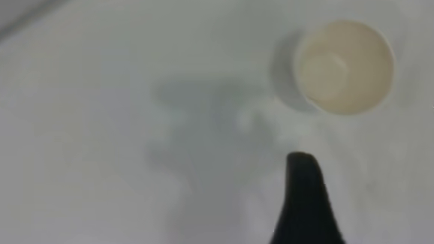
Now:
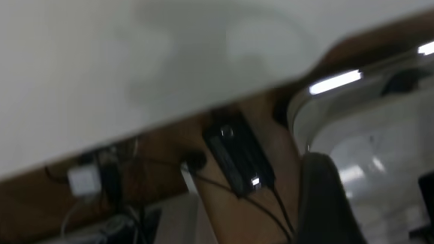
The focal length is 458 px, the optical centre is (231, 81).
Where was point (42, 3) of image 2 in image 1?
out of view
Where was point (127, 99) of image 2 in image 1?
out of view
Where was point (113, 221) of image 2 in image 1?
out of view
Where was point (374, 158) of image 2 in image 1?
out of view
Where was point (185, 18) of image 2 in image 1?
out of view
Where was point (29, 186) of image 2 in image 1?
out of view
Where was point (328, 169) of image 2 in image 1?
on the gripper
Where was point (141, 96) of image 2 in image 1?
out of view
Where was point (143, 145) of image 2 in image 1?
out of view
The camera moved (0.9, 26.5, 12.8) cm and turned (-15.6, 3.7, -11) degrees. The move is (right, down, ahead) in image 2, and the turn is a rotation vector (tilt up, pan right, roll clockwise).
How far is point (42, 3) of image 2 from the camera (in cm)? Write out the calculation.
Match in image 1: out of view, so can't triangulate
Estimated depth ≈ 45.9 cm
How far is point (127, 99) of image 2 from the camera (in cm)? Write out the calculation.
Match in image 1: out of view, so can't triangulate
Estimated depth ≈ 48.0 cm
